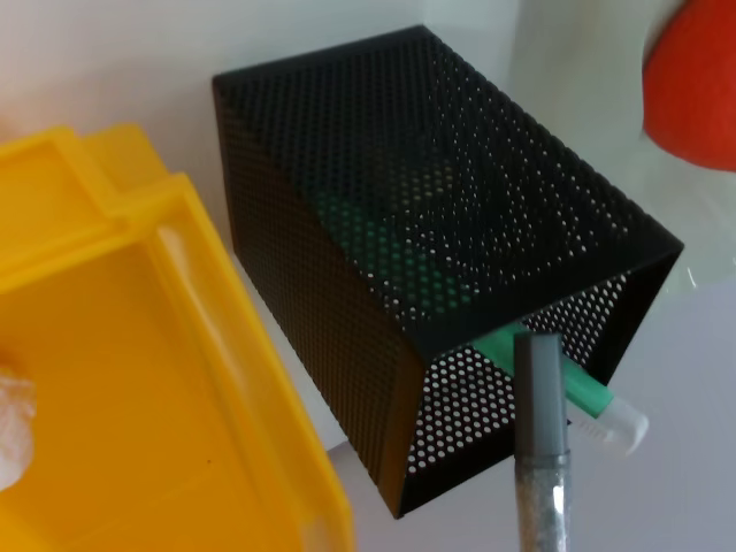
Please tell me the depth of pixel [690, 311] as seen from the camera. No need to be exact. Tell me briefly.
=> From where the picture was taken, pixel [690, 311] is about 0.44 metres away.
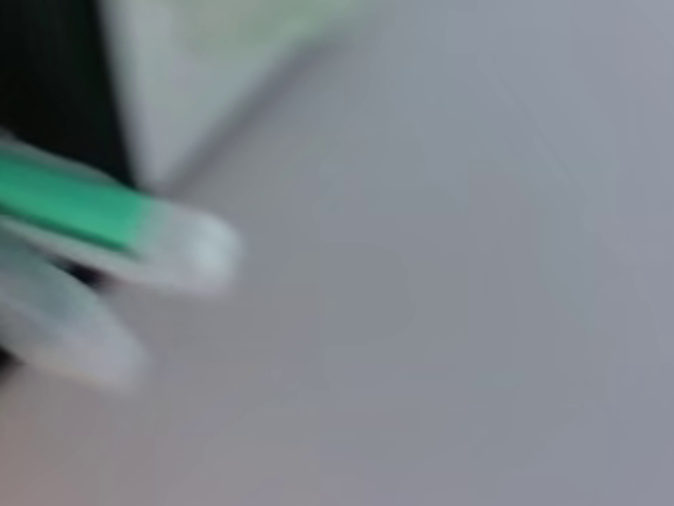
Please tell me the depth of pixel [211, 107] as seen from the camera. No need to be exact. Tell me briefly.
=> From where the picture was taken, pixel [211, 107] is about 0.41 metres away.
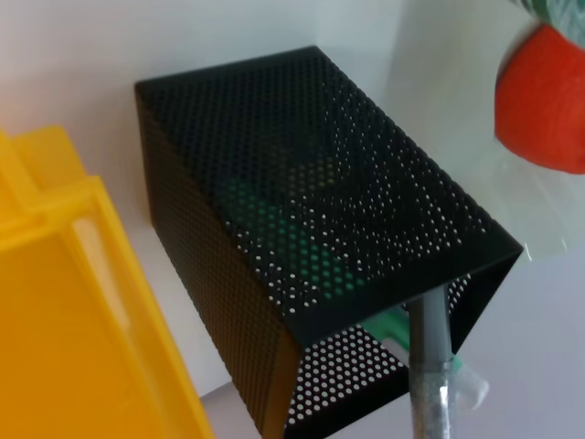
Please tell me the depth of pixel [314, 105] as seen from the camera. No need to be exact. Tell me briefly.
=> From where the picture was taken, pixel [314, 105] is about 0.18 metres away.
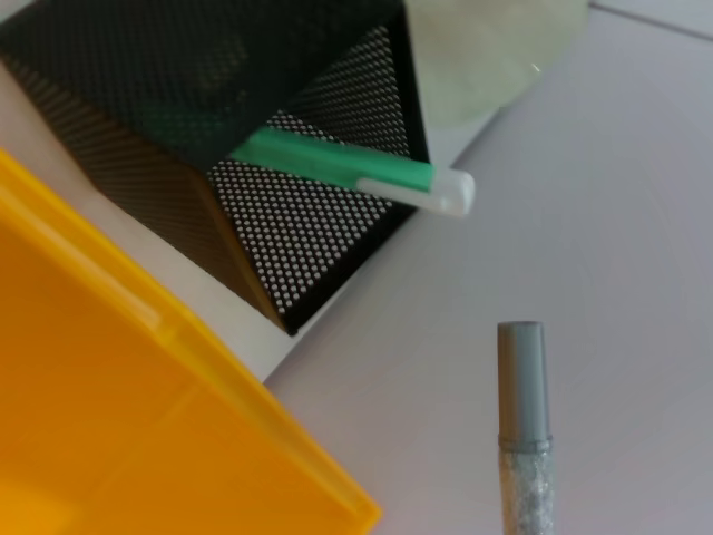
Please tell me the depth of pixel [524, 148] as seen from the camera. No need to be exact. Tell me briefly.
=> From where the picture was taken, pixel [524, 148] is about 0.44 metres away.
